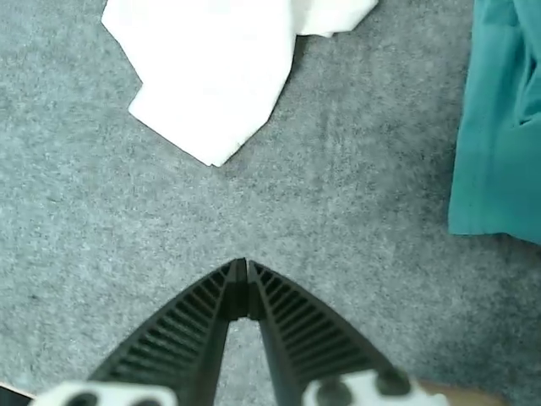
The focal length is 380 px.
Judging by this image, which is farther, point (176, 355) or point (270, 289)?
point (270, 289)

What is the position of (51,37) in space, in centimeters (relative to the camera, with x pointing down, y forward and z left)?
(-13.6, 31.3, 17.8)

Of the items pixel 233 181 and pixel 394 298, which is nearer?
pixel 394 298

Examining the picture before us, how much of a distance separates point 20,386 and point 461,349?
331 mm

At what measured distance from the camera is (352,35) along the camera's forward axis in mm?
246

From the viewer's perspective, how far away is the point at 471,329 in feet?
0.73

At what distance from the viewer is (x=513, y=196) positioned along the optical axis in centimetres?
20.6

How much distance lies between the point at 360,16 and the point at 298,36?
42mm

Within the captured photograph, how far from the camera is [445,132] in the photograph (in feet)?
0.76

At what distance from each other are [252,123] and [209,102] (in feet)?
0.11

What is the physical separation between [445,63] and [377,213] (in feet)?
0.32

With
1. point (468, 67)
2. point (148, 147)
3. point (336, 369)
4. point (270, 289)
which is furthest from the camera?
point (148, 147)

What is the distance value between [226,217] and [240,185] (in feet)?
0.08

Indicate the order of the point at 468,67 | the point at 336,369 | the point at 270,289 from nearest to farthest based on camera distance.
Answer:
the point at 336,369 < the point at 270,289 < the point at 468,67

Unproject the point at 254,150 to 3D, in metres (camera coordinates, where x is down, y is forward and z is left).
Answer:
(-0.037, 0.263, 0.010)

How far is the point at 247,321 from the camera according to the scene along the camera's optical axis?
0.853ft

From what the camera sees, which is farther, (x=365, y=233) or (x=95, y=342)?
(x=95, y=342)

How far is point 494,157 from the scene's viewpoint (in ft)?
0.68

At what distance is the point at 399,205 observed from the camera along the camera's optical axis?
9.28 inches

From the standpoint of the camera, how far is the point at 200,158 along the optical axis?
0.27 meters

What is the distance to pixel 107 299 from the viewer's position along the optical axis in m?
0.29

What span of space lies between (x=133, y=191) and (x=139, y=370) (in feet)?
0.73

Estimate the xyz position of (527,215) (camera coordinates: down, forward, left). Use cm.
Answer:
(0.6, 20.5, -13.9)
